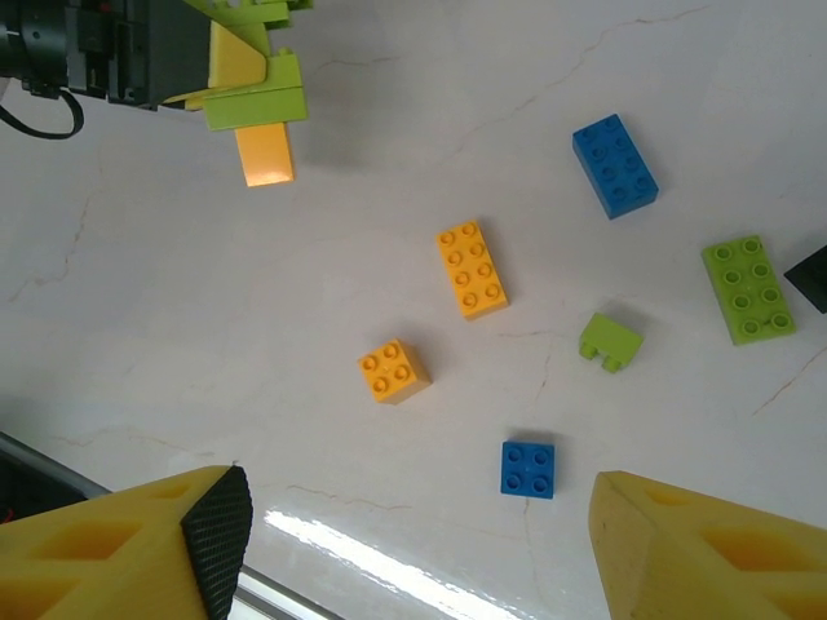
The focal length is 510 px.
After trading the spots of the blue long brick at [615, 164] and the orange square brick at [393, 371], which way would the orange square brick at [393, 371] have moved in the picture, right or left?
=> Right.
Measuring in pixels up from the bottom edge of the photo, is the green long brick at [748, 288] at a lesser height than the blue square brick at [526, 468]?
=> No.
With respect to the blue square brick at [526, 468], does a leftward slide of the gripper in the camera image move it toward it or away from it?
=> Away from it.
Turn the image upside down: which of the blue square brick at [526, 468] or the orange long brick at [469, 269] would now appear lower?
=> The orange long brick.
